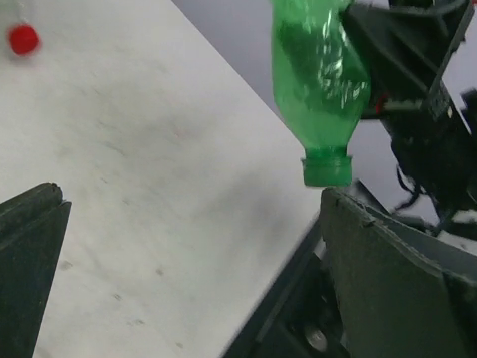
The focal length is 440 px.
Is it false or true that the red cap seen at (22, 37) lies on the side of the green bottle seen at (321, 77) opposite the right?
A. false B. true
B
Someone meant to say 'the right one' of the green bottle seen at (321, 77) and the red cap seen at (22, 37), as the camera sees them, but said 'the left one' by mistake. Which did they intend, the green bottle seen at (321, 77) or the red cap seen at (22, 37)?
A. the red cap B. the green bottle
B
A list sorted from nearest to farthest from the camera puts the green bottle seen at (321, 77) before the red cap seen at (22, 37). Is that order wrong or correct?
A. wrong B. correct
B
